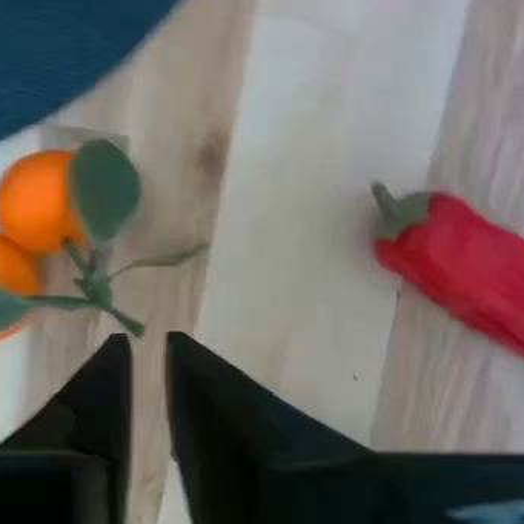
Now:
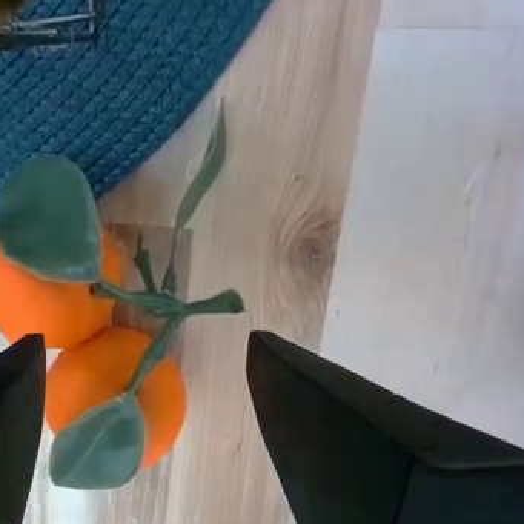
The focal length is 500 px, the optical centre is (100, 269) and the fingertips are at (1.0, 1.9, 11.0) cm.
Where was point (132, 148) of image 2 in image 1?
[91, 69]
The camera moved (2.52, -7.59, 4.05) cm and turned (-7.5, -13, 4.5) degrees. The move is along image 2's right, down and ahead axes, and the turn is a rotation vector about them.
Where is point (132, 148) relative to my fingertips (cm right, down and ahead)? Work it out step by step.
Match in image 1: (91, 69)
Lens distortion: small
Corrected for the turn = (91, 69) rotated by (7.5, 13, -4.5) degrees = (189, -20)
Shift in y = -20 − 148 = -168 px
Pixels from centre = -20 − 269 = -289 px
Depth = (focal length × move down − pixels from centre × move ahead) ÷ shift = (500 × (-7.59) − (-289) × 4.05) ÷ (-168) = (-3795 − (-1170.45)) ÷ (-168) = -2624.55 ÷ (-168) = 15.6 cm
Right of the camera = (x − centre x) × depth ÷ focal length = (132 − 100) × 15.6 ÷ 500 = 1.0 cm
Down from the camera = (y − centre y) × depth ÷ focal length = (148 − 269) × 15.6 ÷ 500 = -3.8 cm
From the fingertips = (right, down, depth) − fingertips = (1.0, -3.8, 15.6) − (1.0, 1.9, 11.0) = (0.0, -5.7, 4.6) cm
Is that point where the fingertips would close? no
